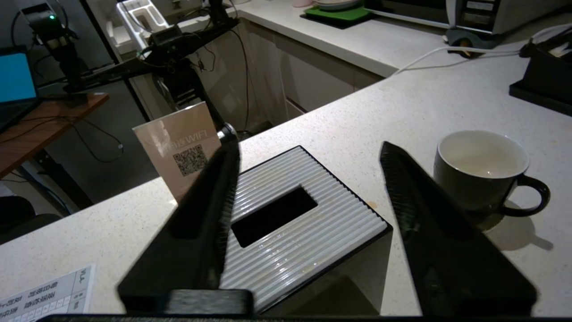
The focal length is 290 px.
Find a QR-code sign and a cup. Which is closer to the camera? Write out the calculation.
QR-code sign: pixel (191, 160), depth: about 44.6 cm
Cup: pixel (481, 160), depth: about 36.1 cm
Comparison: 36.1 < 44.6
Closer: cup
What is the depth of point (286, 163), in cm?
28.9
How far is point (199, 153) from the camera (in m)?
0.45
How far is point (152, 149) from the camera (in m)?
0.40
